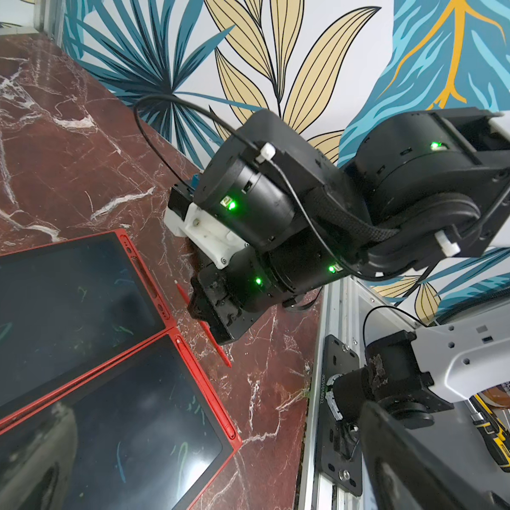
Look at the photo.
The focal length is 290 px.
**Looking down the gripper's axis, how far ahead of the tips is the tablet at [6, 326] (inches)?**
5.7 in

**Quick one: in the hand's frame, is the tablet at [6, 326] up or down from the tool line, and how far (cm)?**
8.7 cm down

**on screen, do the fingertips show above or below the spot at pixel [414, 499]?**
above

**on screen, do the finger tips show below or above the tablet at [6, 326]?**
below

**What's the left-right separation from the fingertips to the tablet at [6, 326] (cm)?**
19.4 cm to the left

